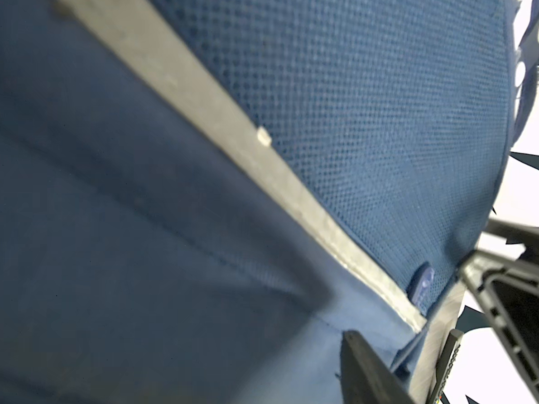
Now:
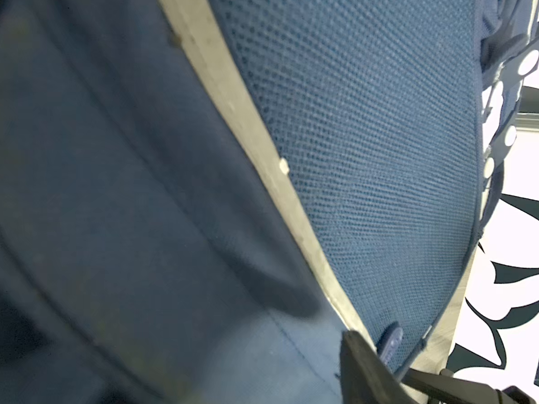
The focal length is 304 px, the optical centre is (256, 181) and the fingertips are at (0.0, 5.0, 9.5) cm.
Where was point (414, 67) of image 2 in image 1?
out of view
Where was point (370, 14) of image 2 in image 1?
out of view
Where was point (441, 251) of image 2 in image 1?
[470, 180]
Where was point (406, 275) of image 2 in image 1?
[432, 214]
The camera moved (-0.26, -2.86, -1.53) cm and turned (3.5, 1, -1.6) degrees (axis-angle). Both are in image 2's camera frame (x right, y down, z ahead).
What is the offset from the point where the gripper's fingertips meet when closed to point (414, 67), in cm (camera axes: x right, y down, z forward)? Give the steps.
Same point in image 1: out of view, so can't triangulate
Estimated depth: about 9.8 cm
Right of the camera: about 5.0 cm
Down from the camera: about -3.4 cm
Offset = (right, down, depth) - fingertips = (5.0, -3.4, 9.8) - (0.0, 5.0, 9.5) = (5.0, -8.4, 0.3) cm
Would closing now pinch that exact spot? no
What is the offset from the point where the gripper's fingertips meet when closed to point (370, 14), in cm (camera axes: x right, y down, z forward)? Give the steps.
Same point in image 1: out of view, so can't triangulate
Estimated depth: about 7.7 cm
Right of the camera: about 2.9 cm
Down from the camera: about -4.0 cm
Offset = (right, down, depth) - fingertips = (2.9, -4.0, 7.7) - (0.0, 5.0, 9.5) = (2.9, -9.0, -1.8) cm
Would closing now pinch that exact spot? no
